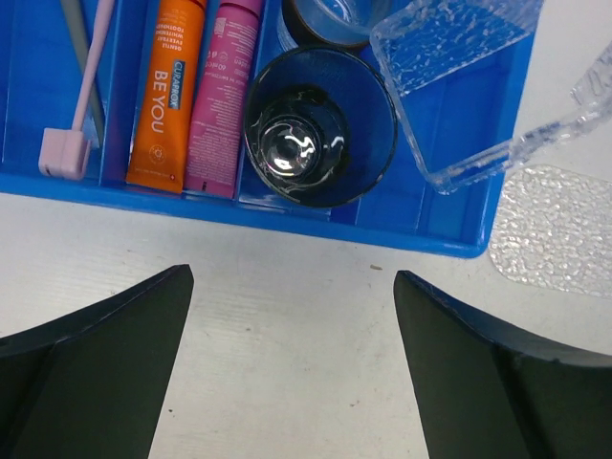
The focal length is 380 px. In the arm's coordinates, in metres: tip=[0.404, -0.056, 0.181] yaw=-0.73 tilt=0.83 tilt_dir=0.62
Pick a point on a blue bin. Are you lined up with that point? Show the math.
Blue bin: pixel (403, 214)
Where the gripper would land if lowered vertically: (253, 237)
Error right in the picture: about 0.129 m
Error up in the picture: about 0.019 m
Picture right, in the arm's axes = (cos(yaw), sin(yaw)) = (cos(-0.73), sin(-0.73)) = (0.745, -0.667)
Picture up, in the arm's axes = (-sin(yaw), cos(yaw)) = (0.667, 0.745)
Move = error right * picture right + error up * picture up = 0.129 * (0.745, -0.667) + 0.019 * (0.667, 0.745) = (0.109, -0.072) m
New position = tip + move = (0.404, -0.056) + (0.109, -0.072) = (0.513, -0.128) m
Distance to move = sqrt(0.109^2 + (-0.072)^2) = 0.131 m
Lined up (within 0.02 m)? 0.131 >= 0.02, so no
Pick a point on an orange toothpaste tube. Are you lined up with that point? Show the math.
Orange toothpaste tube: pixel (158, 160)
Where the gripper would land if lowered vertically: (253, 237)
Error right in the picture: about -0.068 m
Error up in the picture: about 0.058 m
Picture right, in the arm's axes = (cos(yaw), sin(yaw)) = (cos(-0.73), sin(-0.73)) = (0.745, -0.667)
Picture up, in the arm's axes = (-sin(yaw), cos(yaw)) = (0.667, 0.745)
Move = error right * picture right + error up * picture up = -0.068 * (0.745, -0.667) + 0.058 * (0.667, 0.745) = (-0.012, 0.089) m
New position = tip + move = (0.404, -0.056) + (-0.012, 0.089) = (0.392, 0.033) m
Distance to move = sqrt((-0.012)^2 + 0.089^2) = 0.090 m
Lined up (within 0.02 m)? 0.090 >= 0.02, so no
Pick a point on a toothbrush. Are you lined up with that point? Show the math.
Toothbrush: pixel (64, 150)
Where the gripper would land if lowered vertically: (253, 237)
Error right in the picture: about -0.112 m
Error up in the picture: about 0.057 m
Picture right, in the arm's axes = (cos(yaw), sin(yaw)) = (cos(-0.73), sin(-0.73)) = (0.745, -0.667)
Picture up, in the arm's axes = (-sin(yaw), cos(yaw)) = (0.667, 0.745)
Move = error right * picture right + error up * picture up = -0.112 * (0.745, -0.667) + 0.057 * (0.667, 0.745) = (-0.045, 0.117) m
New position = tip + move = (0.404, -0.056) + (-0.045, 0.117) = (0.359, 0.061) m
Distance to move = sqrt((-0.045)^2 + 0.117^2) = 0.125 m
Lined up (within 0.02 m)? 0.125 >= 0.02, so no
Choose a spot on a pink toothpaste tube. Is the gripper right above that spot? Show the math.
Pink toothpaste tube: pixel (220, 100)
Where the gripper would land if lowered vertically: (253, 237)
Error right in the picture: about -0.026 m
Error up in the picture: about 0.098 m
Picture right, in the arm's axes = (cos(yaw), sin(yaw)) = (cos(-0.73), sin(-0.73)) = (0.745, -0.667)
Picture up, in the arm's axes = (-sin(yaw), cos(yaw)) = (0.667, 0.745)
Move = error right * picture right + error up * picture up = -0.026 * (0.745, -0.667) + 0.098 * (0.667, 0.745) = (0.046, 0.090) m
New position = tip + move = (0.404, -0.056) + (0.046, 0.090) = (0.450, 0.034) m
Distance to move = sqrt(0.046^2 + 0.090^2) = 0.101 m
Lined up (within 0.02 m)? 0.101 >= 0.02, so no
